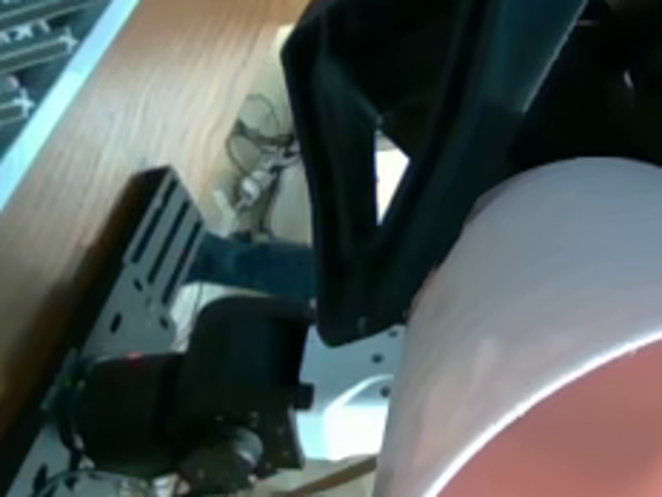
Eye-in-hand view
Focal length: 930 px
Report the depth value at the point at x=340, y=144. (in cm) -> 16.6
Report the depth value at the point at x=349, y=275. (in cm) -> 14.2
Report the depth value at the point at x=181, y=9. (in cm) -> 75.5
